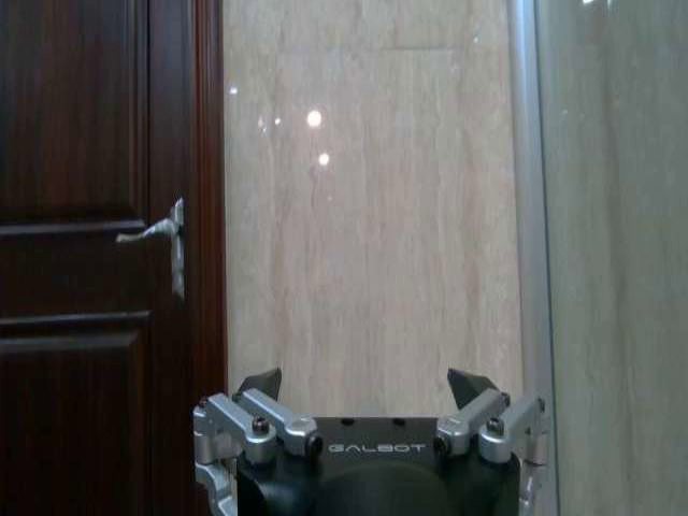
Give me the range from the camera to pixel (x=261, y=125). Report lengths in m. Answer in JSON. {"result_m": 0.612}
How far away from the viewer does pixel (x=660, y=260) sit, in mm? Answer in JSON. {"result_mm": 608}
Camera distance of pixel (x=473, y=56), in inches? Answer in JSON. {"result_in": 24.5}
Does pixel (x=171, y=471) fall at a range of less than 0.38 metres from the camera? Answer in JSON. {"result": false}
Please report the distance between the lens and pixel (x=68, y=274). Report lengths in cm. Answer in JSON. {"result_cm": 69.6}
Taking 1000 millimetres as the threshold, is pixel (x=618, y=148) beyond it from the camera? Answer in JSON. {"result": false}
